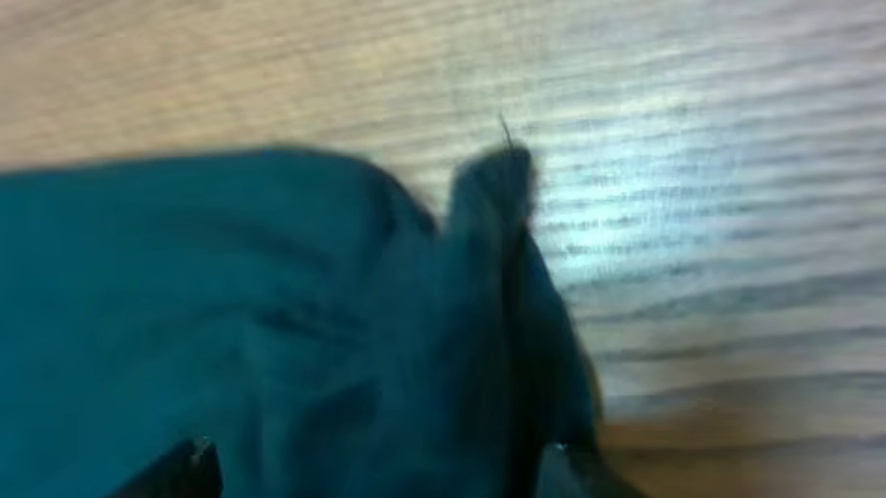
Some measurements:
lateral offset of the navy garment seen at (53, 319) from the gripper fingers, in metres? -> 0.091 to the left
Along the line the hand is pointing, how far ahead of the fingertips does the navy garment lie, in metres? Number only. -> 0.072
